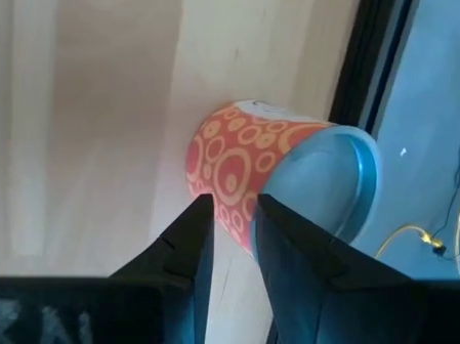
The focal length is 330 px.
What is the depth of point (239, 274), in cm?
19.3
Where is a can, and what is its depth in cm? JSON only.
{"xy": [269, 151], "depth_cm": 11.0}
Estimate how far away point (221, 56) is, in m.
0.14
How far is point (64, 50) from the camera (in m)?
0.12
